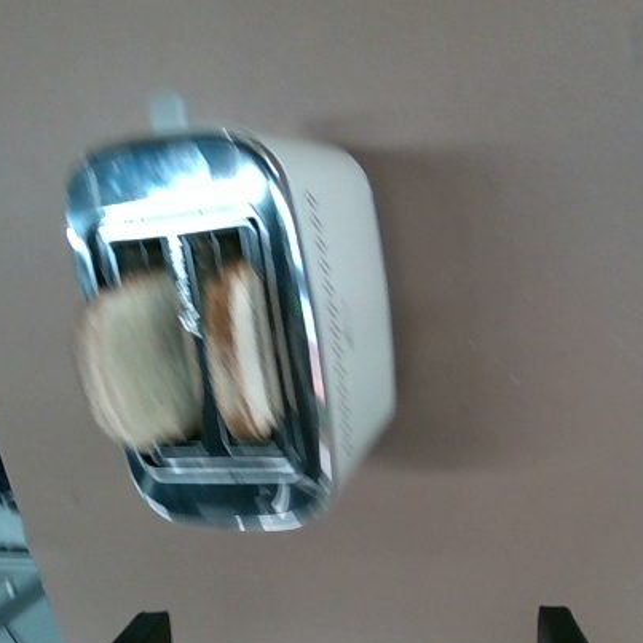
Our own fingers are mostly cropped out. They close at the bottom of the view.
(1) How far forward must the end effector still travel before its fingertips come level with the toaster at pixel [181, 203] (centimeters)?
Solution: Around 19.7 centimeters.
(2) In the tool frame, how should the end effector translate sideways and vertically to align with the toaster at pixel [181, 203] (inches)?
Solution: 4.4 inches to the left, then 5.9 inches up.
